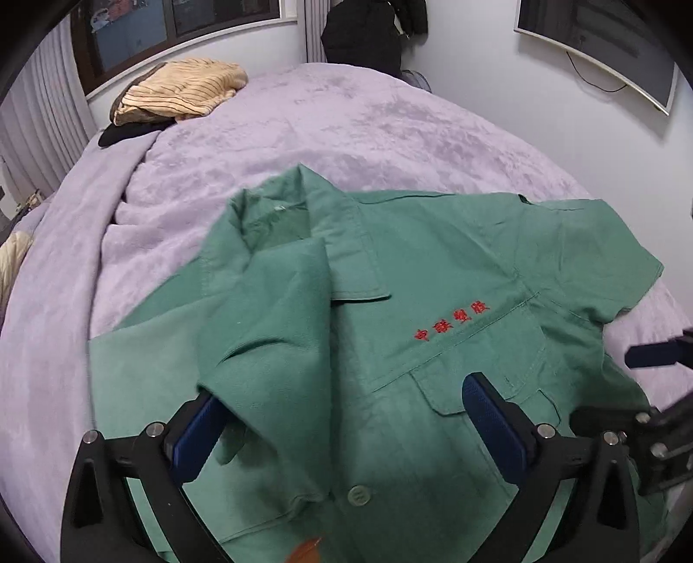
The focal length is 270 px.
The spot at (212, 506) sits 0.119 meters from the camera.
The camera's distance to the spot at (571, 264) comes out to 0.228 meters.
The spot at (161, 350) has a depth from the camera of 0.178 meters.
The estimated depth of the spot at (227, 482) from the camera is 0.129 meters.
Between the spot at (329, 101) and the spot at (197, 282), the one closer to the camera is the spot at (197, 282).
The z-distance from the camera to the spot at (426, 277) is 0.234 meters.
